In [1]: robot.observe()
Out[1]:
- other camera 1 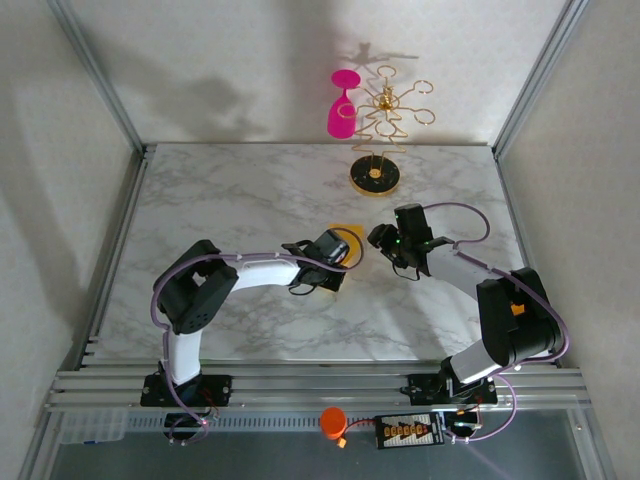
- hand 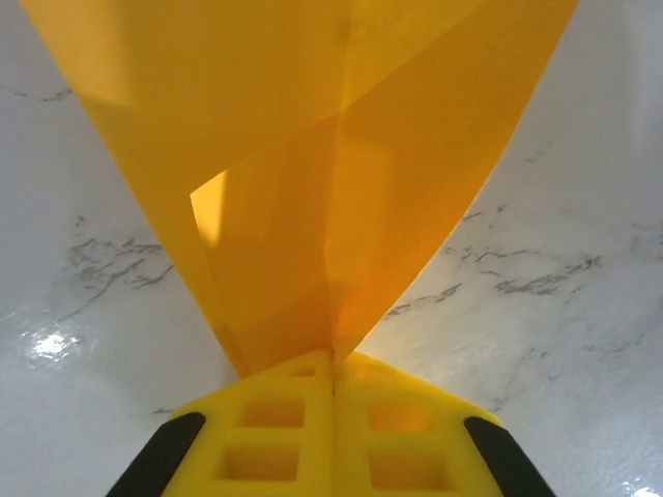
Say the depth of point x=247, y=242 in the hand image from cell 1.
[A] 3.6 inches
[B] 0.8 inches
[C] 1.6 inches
A

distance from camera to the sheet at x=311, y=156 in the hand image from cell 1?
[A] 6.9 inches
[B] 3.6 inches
B

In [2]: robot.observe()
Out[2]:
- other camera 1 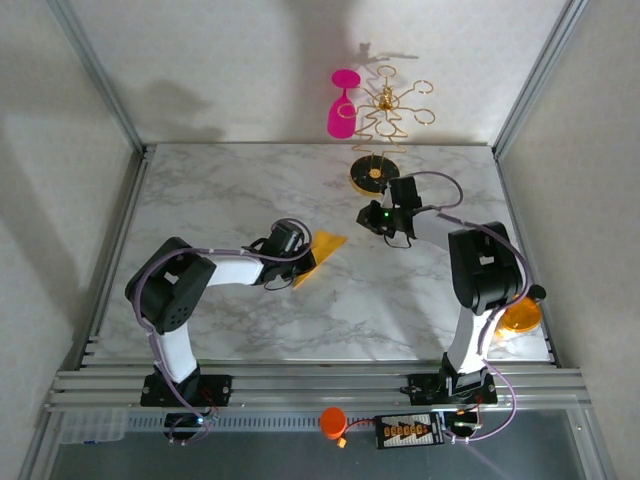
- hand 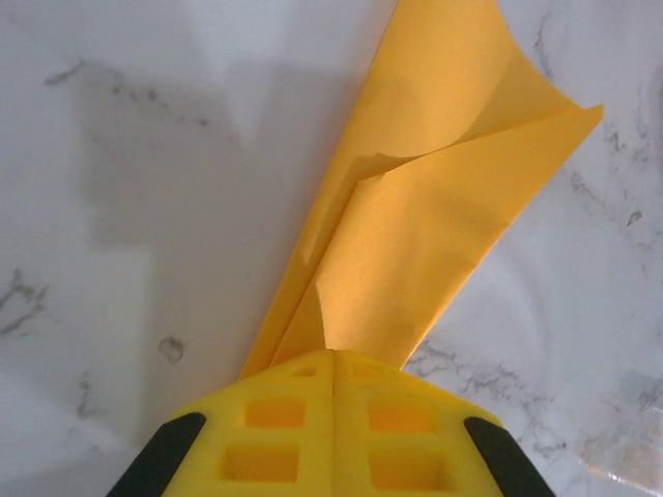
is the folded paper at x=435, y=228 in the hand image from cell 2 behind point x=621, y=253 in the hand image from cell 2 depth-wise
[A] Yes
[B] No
B

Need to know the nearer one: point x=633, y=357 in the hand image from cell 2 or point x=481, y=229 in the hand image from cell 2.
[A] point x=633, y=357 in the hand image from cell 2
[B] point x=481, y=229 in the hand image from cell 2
B

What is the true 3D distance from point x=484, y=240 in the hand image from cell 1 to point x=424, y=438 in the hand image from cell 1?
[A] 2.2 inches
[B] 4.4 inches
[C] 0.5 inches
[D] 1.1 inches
A

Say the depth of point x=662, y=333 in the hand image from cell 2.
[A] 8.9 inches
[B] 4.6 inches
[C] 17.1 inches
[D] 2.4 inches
A

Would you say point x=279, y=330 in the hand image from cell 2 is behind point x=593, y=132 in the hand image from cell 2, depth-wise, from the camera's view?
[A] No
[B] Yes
A

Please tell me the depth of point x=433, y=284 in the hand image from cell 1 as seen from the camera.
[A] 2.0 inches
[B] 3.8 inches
B

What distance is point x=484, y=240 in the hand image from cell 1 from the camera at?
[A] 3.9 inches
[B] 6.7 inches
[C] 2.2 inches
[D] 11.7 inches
A

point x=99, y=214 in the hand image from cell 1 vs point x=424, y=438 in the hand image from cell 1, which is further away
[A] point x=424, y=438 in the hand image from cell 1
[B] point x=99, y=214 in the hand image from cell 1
B

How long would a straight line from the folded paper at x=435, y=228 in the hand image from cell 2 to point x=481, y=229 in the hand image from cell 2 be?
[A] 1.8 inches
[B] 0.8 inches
B

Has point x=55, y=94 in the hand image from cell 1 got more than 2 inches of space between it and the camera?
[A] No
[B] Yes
B

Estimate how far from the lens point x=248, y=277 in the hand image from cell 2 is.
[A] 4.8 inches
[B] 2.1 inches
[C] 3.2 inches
C

